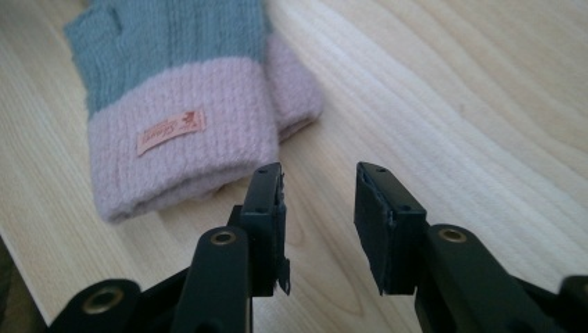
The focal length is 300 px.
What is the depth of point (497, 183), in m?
0.140
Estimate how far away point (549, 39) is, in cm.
15.3
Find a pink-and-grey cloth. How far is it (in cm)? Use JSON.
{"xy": [203, 89], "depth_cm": 12.5}
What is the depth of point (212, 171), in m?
0.120
